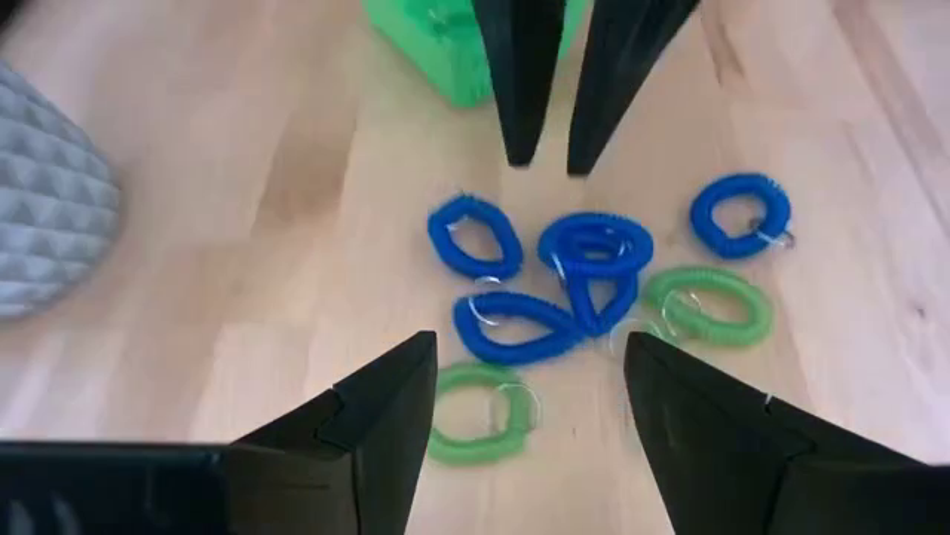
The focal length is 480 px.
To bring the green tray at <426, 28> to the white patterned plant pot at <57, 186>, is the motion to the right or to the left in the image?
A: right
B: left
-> B: left
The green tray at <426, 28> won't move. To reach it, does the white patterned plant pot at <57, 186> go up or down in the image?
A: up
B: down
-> A: up
